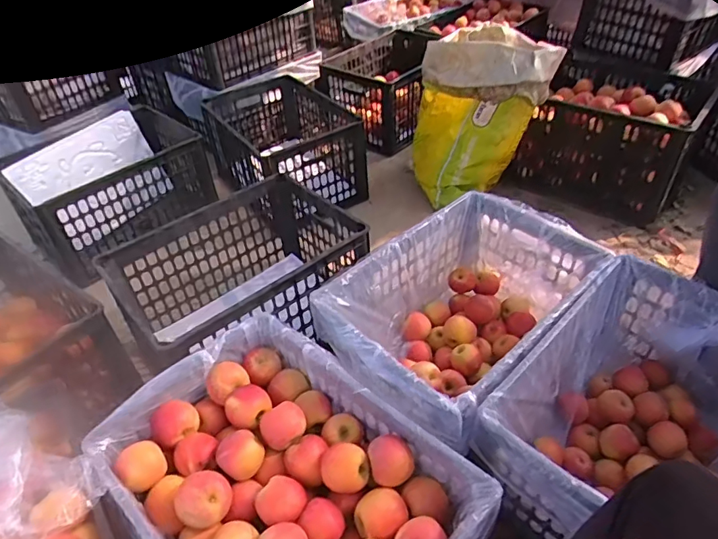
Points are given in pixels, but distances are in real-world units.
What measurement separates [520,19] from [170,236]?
1586 millimetres

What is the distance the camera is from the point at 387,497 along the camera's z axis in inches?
26.05

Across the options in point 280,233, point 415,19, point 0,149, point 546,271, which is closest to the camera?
point 546,271

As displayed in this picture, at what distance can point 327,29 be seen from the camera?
7.420 feet

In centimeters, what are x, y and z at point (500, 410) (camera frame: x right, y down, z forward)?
(20.2, 20.1, 71.7)

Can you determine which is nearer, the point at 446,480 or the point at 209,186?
the point at 446,480

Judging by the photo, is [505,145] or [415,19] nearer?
[505,145]

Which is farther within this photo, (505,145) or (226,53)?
(226,53)

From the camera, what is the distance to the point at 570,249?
0.940 m

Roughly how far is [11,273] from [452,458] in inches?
42.17

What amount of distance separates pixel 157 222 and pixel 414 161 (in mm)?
765

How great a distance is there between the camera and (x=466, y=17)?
1961 mm

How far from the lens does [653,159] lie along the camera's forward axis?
1.243 metres

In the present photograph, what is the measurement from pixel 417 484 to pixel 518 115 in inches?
37.85

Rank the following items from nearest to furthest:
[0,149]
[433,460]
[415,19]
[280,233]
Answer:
[433,460]
[280,233]
[0,149]
[415,19]

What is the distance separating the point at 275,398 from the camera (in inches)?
31.82

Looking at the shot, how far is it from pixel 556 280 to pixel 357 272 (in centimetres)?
41.1

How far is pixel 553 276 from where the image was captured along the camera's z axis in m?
1.007

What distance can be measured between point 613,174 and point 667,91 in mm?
426

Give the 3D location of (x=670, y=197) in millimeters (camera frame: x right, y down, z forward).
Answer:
(845, -195, 1357)

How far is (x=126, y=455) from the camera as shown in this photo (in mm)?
675

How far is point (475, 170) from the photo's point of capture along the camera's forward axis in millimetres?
1355

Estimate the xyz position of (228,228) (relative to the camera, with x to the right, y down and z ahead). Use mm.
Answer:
(-300, -95, 1153)
